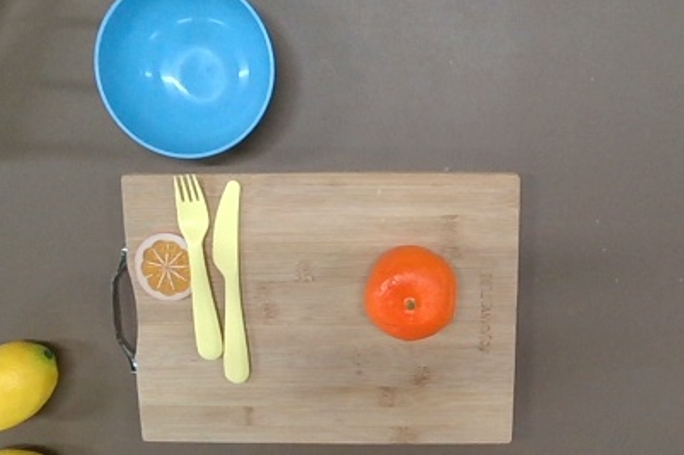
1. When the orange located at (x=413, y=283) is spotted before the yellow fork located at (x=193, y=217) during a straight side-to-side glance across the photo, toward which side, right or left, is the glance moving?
left
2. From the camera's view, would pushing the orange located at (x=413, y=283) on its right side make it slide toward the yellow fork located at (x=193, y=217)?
yes
